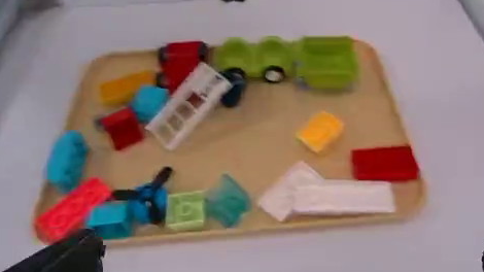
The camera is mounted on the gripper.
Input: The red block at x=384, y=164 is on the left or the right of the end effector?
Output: right
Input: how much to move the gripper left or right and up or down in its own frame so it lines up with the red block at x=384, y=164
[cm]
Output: 9.0 to the right; 16.3 down
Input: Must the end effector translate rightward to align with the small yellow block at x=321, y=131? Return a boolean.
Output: True
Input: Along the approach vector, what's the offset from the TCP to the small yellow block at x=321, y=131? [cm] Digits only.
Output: 31.1
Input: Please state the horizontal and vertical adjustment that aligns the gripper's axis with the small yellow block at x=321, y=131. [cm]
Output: 2.8 to the right; 14.8 down
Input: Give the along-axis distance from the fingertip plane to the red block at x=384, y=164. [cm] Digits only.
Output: 27.1
